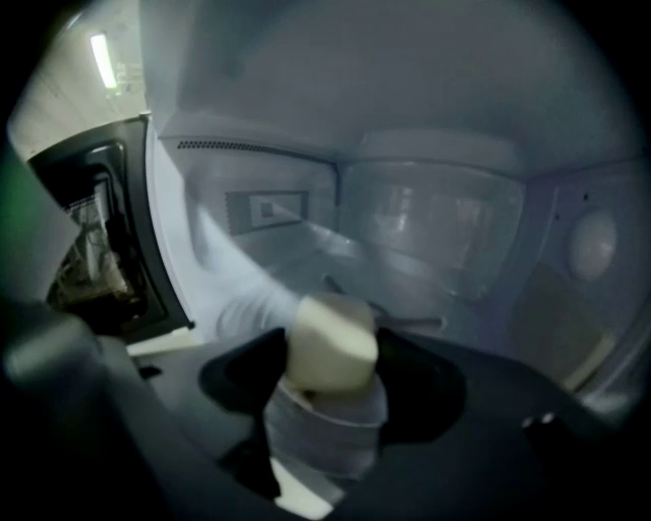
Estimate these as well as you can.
Q1. Is the surface at (311, 249) farther from the camera than the spot @ (329, 342), or is it the other way around?
A1. surface at (311, 249)

Q2. What's the as-the-crow-flies distance from the surface at (222, 279) to the spot @ (329, 342) in centimeters? Number only.
A2. 15.3

Q3. Of the two, the surface at (268, 232) and the surface at (198, 270), which is closest to the camera?
A3. surface at (198, 270)

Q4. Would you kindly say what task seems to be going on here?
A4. Moving a pale block inside an appliance

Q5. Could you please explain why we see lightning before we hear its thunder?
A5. Light travels much faster through air than sound does.

Q6. How far apart are the surface at (202, 190) and the surface at (311, 249) in real space, point to point in centimeters? Number only.
A6. 18.3

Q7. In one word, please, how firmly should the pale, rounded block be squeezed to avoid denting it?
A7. Gently

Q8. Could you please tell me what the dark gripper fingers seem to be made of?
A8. Black rubber or plastic

